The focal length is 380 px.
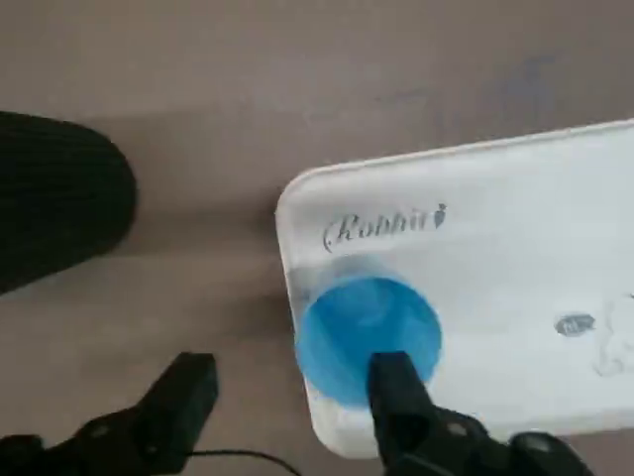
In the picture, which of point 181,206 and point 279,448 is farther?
point 279,448

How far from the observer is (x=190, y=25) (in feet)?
0.797

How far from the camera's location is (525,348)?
0.283 metres

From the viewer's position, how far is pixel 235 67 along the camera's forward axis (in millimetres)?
248

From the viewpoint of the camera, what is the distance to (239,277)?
27.7 cm

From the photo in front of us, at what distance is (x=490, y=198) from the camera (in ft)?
0.852

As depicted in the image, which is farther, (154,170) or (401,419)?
(154,170)

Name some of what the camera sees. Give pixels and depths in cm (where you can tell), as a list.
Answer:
- blue cup [366, 336]
- white tray [514, 257]: 26.8 cm

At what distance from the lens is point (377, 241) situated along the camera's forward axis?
0.877ft

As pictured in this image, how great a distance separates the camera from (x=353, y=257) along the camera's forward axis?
0.270m

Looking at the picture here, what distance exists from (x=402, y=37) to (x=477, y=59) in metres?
0.051

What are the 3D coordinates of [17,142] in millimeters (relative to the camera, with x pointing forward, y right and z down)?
(175, -139, -46)

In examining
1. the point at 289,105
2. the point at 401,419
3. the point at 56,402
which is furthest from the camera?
the point at 56,402

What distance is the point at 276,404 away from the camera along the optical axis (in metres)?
0.297

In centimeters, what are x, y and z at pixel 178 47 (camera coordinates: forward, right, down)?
(24.6, -9.1, -12.6)

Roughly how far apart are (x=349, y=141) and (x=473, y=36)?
0.333 ft

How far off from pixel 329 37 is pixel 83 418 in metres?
0.340

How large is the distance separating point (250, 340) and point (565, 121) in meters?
0.266
